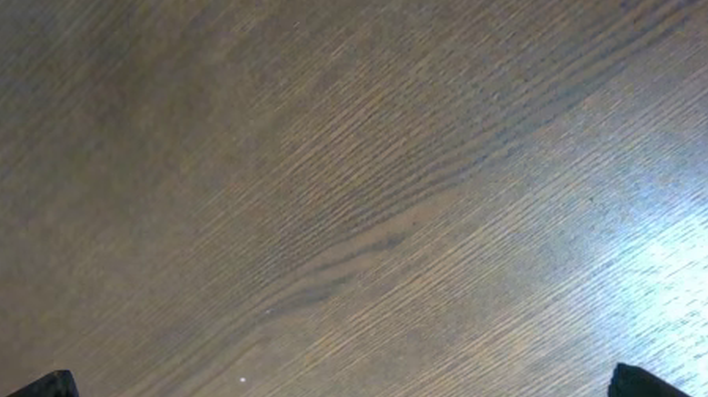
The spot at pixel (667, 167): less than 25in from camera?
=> yes
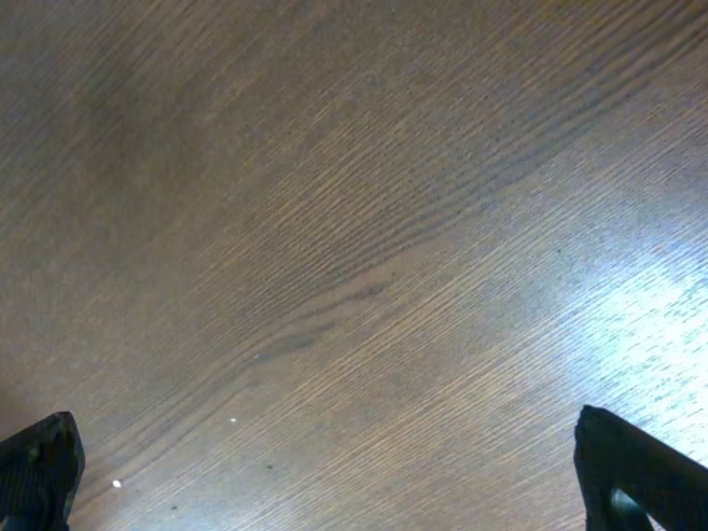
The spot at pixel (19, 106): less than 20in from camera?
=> yes
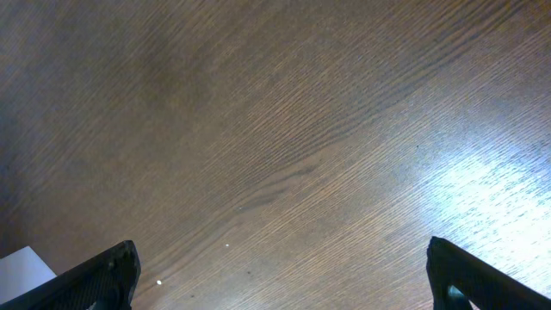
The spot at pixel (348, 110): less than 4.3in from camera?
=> no
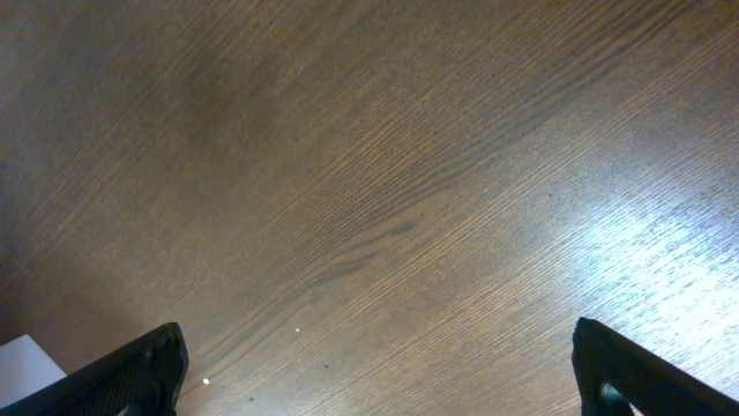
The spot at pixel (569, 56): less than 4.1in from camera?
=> no
